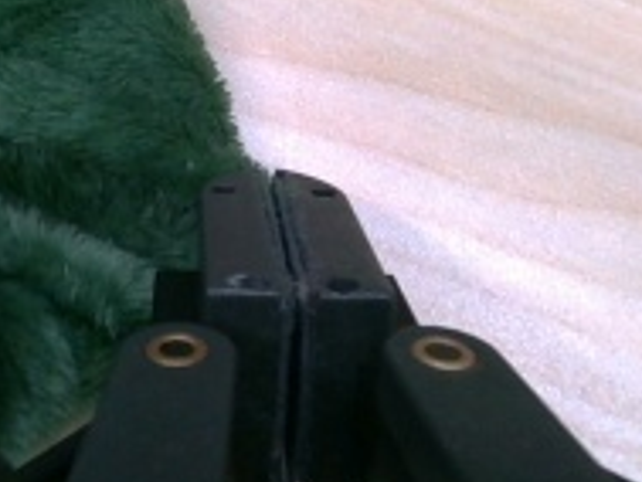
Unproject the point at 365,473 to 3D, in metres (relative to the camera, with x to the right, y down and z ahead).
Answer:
(0.004, 0.024, 0.079)

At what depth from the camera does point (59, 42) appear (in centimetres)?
9.1

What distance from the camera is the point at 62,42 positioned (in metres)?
0.091

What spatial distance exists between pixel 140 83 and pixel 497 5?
0.075 m

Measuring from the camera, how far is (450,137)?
12.9 centimetres

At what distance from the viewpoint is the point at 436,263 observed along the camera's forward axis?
12.2 centimetres

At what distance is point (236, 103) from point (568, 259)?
59 mm

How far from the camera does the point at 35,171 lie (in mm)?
90

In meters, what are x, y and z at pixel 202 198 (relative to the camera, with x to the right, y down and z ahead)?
(-0.015, -0.005, 0.089)

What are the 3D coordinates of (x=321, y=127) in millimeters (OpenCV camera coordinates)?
(0, -20, 127)

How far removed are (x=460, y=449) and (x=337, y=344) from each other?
0.76 inches

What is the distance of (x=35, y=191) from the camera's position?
0.091 meters

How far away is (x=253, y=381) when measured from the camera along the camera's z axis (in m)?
0.075

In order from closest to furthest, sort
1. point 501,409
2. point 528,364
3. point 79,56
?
point 501,409, point 79,56, point 528,364

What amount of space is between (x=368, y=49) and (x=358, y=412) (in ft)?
0.250

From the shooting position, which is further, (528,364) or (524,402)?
(528,364)

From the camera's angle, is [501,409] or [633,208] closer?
[501,409]

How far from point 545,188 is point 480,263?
0.017m

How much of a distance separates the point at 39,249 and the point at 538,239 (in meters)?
0.079

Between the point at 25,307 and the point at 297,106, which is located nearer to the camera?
the point at 25,307

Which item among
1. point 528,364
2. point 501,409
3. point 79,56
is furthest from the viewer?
point 528,364

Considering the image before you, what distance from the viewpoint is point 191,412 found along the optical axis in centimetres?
5.9

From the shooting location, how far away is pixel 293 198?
0.310 feet
